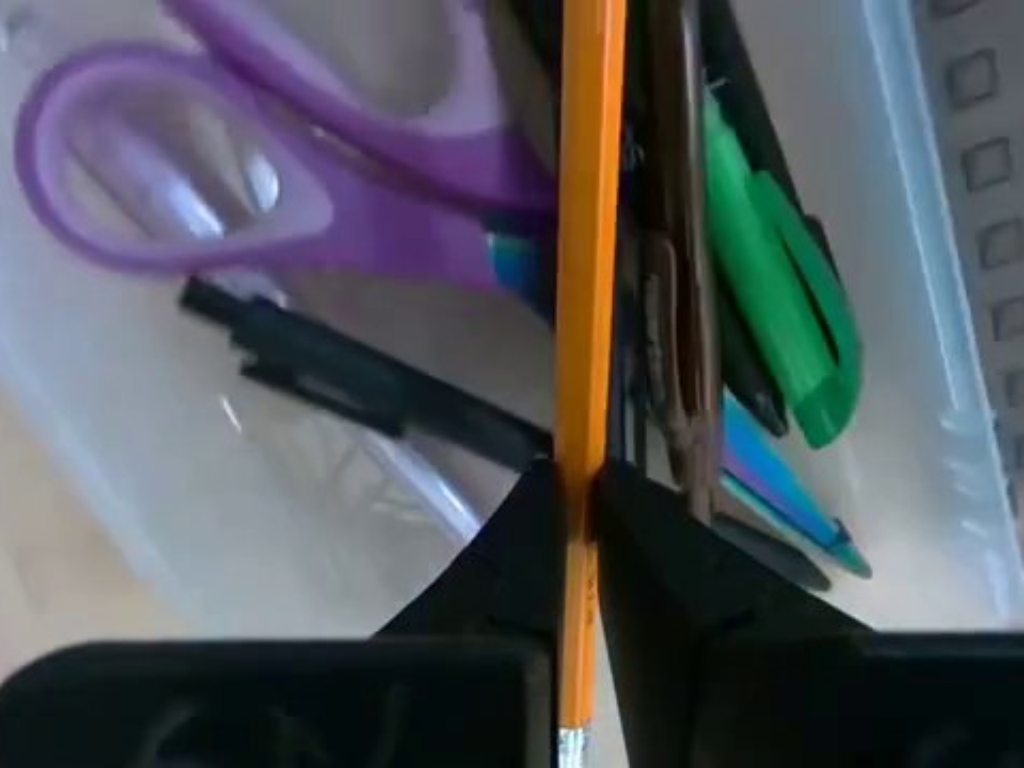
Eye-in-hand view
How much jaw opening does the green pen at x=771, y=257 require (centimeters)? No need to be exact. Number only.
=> 2
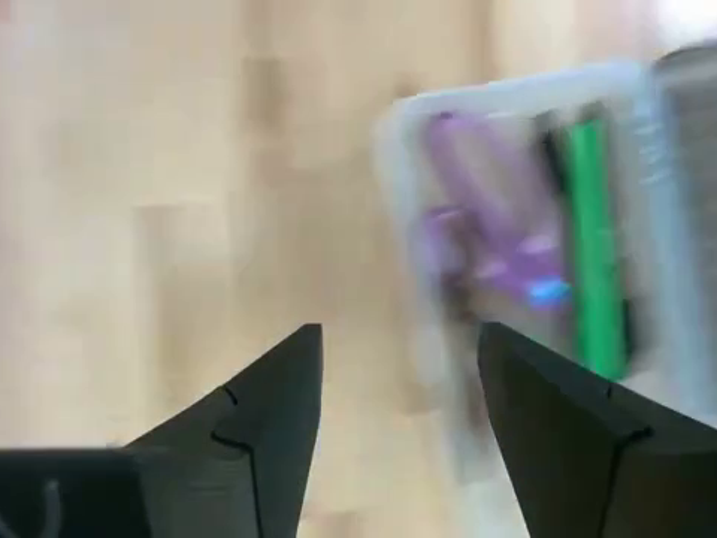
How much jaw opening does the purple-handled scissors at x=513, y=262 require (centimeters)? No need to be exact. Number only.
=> 7
